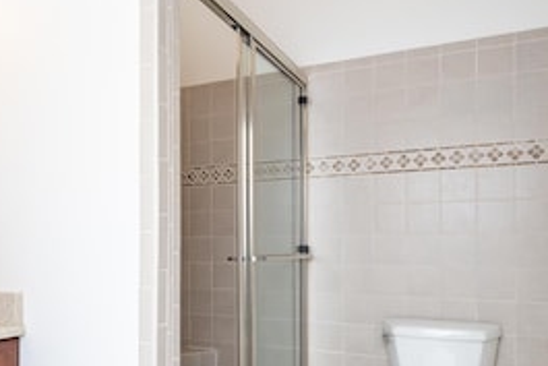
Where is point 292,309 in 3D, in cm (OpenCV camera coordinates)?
(8, 65, 257)

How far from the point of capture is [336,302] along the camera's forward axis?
2642 mm

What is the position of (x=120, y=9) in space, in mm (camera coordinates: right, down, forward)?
(-435, -469, 1459)

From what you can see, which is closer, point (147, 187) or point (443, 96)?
point (147, 187)

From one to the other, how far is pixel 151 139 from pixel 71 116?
0.30m

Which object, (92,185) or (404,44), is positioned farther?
(404,44)

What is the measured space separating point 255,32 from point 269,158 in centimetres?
54

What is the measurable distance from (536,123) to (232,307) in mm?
1528

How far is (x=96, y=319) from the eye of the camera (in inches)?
54.5

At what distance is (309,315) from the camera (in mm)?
2687

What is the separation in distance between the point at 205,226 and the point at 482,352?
1.35 meters

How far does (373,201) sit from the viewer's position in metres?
2.64

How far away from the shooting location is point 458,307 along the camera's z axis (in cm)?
245

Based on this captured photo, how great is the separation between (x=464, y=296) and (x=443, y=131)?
763mm

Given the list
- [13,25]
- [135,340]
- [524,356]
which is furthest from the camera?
[524,356]

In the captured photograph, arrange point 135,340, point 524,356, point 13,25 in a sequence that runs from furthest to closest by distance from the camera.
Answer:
1. point 524,356
2. point 13,25
3. point 135,340

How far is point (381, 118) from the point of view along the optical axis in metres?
2.68

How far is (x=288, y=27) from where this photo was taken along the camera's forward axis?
2906 millimetres

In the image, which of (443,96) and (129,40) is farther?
(443,96)

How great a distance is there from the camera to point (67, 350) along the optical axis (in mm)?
1404

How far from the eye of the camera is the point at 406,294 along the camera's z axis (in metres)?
2.53

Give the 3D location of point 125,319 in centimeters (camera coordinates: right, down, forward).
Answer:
(-42, 38, 135)

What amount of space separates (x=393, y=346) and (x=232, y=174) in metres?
1.05
